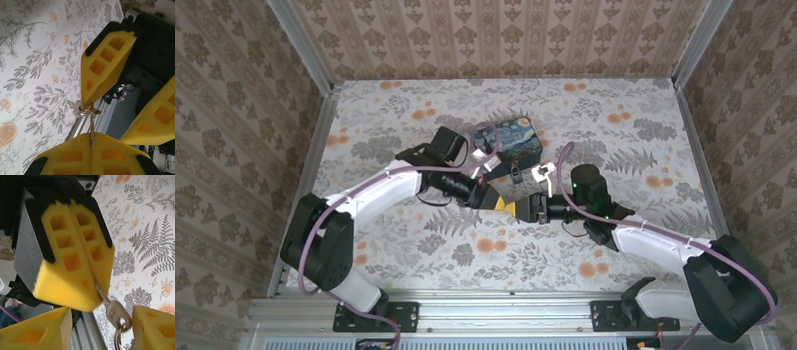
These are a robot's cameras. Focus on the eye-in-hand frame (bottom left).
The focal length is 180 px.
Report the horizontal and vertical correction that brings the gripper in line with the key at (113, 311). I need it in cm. right: 0.6 centimetres, then up: 0.2 centimetres
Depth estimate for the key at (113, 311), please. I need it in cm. 9.2 centimetres
